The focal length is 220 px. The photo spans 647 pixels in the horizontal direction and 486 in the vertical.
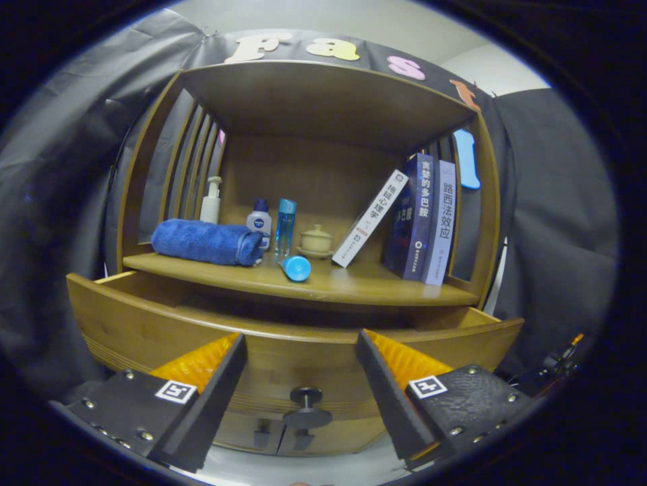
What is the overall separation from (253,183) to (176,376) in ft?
1.950

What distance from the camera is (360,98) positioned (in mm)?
341

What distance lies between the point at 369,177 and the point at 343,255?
31.9 centimetres

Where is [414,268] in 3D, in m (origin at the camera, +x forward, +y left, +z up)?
(0.386, -0.172, -0.053)

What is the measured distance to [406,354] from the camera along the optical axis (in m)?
0.109

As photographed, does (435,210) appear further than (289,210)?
No

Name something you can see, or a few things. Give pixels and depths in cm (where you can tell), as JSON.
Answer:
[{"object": "drawer", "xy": [242, 323]}, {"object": "blue bottle", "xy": [296, 268], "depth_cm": 27.0}]

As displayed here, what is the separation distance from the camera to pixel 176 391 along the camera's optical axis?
52mm

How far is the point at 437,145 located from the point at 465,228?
0.406 meters

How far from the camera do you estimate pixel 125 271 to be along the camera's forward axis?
0.214 m

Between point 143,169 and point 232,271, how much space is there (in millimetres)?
227

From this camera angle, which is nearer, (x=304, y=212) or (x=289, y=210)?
(x=289, y=210)

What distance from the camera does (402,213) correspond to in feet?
1.488

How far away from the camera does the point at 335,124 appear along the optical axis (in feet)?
1.563

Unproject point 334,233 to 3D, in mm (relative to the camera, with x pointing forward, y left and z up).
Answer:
(617, -32, 32)

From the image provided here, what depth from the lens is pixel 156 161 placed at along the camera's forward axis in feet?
1.726

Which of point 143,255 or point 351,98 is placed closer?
point 143,255

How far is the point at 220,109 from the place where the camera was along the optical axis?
0.396 m
